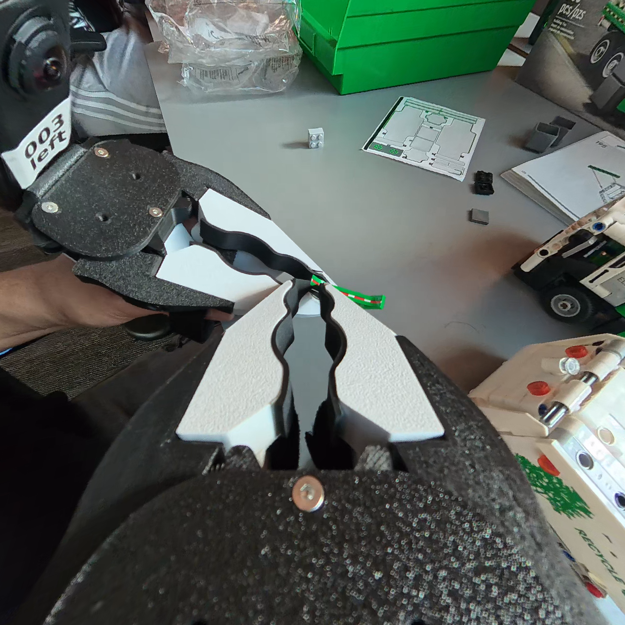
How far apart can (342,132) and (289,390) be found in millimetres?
316

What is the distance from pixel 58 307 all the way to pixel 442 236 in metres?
0.302

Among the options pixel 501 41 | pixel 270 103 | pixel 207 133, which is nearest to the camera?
pixel 207 133

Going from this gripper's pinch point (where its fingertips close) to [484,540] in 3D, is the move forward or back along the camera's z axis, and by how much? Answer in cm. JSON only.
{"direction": "back", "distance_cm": 10.9}

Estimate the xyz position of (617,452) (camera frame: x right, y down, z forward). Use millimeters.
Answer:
(123, 56, 106)

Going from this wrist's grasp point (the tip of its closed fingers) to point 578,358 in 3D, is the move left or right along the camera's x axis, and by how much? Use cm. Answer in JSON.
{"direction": "right", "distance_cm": 13.3}

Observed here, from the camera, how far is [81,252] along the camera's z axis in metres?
0.120

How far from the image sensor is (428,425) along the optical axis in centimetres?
6.5

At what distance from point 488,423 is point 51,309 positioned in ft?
0.779

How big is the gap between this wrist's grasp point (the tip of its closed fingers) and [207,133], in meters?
0.282

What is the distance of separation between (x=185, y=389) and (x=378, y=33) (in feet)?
1.448

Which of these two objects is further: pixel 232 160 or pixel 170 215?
pixel 232 160

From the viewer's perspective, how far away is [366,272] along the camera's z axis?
0.223 m

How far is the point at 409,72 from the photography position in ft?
1.210

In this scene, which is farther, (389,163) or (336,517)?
(389,163)

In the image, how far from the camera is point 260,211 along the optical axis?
16.4 centimetres

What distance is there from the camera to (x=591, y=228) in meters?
0.160

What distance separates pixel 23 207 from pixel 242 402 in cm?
14.2

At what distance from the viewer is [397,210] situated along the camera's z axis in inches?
10.24

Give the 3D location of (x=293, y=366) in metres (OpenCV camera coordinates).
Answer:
(-0.014, 0.037, 0.184)

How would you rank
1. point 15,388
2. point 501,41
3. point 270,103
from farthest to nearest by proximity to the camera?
point 501,41 > point 270,103 > point 15,388

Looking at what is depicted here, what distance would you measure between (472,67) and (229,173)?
41.3cm

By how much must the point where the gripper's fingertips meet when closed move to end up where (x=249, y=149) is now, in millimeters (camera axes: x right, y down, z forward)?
(-71, -170, 146)

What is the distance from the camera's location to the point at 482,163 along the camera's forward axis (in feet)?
0.984

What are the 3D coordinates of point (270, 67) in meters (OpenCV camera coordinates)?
(-0.058, -0.336, 0.360)

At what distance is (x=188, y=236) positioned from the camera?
168mm

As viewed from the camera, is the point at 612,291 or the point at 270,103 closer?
the point at 612,291
